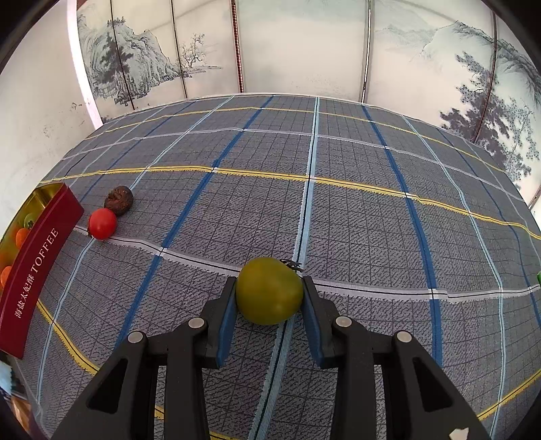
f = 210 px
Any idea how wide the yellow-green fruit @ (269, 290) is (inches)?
around 1.3 in

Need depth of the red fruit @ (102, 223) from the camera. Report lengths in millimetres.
around 148 mm

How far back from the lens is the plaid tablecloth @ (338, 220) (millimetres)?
around 161 mm

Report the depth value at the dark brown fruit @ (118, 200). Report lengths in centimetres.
around 17.0 cm

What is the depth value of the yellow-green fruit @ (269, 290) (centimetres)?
around 9.3 cm

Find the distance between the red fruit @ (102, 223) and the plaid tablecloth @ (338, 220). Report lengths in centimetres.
around 21.1 cm

